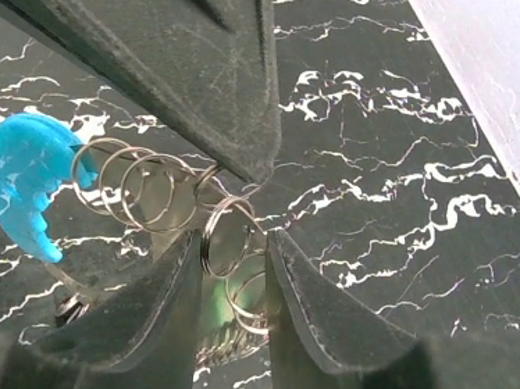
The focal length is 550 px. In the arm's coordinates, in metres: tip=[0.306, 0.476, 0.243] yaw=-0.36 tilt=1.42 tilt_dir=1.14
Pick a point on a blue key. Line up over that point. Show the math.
Blue key: pixel (32, 168)
Spot straight below the gripper: (233, 243)
Error right in the picture ≈ -0.055 m
Error up in the picture ≈ 0.025 m
Picture right, in the arm's axes = (cos(yaw), sin(yaw)) = (cos(-0.36), sin(-0.36)) = (0.936, -0.352)
Picture up, in the arm's axes = (-sin(yaw), cos(yaw)) = (0.352, 0.936)
Move = error right × picture right + error up × picture up = -0.055 × (0.936, -0.352) + 0.025 × (0.352, 0.936) = (-0.043, 0.043) m
New position = tip + move = (0.306, 0.476) + (-0.043, 0.043) = (0.263, 0.519) m
Distance to move = √((-0.043)² + 0.043²) = 0.061 m
Already lined up (within 0.02 m)? 0.061 ≥ 0.02, so no
